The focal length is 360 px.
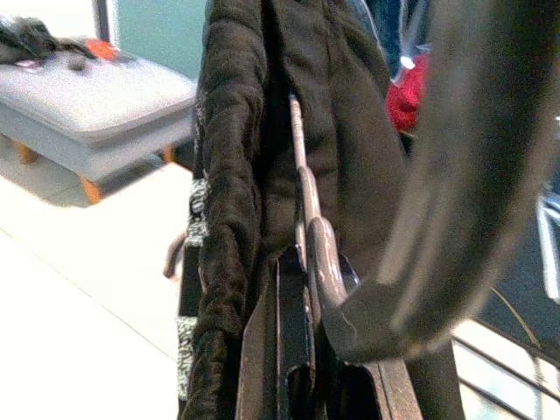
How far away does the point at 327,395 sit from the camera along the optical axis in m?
0.065

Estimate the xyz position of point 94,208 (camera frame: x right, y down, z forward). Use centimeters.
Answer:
(-58.5, 0.6, 111.8)

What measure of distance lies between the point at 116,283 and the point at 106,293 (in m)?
0.036

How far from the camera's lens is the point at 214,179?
0.100 meters

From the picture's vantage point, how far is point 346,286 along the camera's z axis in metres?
0.075

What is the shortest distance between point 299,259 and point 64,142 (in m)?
1.085

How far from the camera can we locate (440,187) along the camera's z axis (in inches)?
2.56

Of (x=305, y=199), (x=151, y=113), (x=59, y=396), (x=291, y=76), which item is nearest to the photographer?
(x=305, y=199)

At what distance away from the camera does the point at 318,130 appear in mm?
139

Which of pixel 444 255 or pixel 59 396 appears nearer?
pixel 444 255

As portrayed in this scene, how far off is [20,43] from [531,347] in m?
1.713

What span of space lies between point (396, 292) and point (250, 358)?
0.099ft

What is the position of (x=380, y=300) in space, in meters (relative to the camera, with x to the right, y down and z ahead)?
(0.020, 0.018, 0.069)

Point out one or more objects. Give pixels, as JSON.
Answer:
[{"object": "hanger", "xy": [309, 220]}]

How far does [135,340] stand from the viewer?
2.767ft

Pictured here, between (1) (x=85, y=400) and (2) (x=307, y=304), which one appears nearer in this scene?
(2) (x=307, y=304)

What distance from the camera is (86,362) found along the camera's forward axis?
78.8 centimetres

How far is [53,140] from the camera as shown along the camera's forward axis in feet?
3.238
